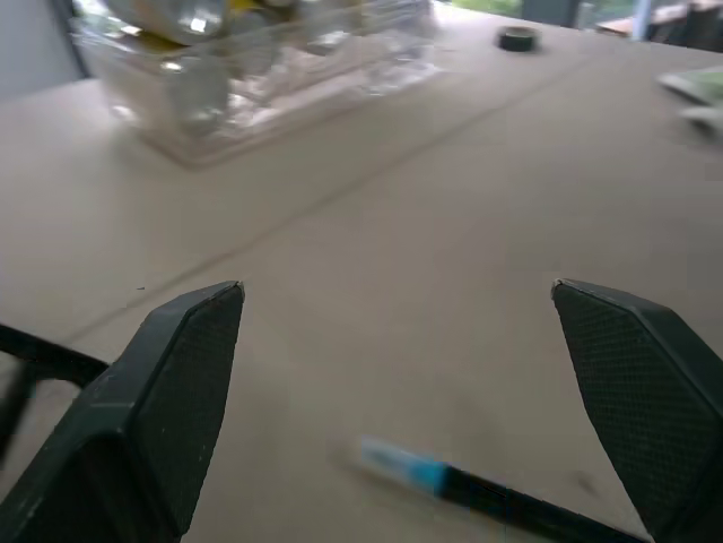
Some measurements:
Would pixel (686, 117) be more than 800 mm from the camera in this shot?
Nope.
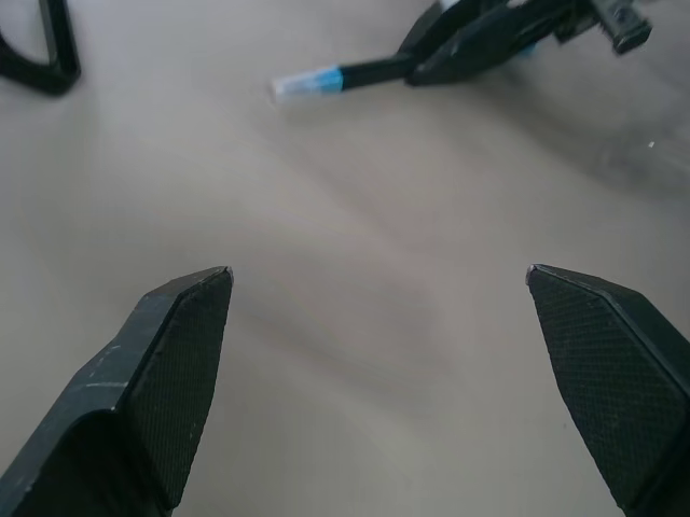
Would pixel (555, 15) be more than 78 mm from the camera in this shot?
Yep.
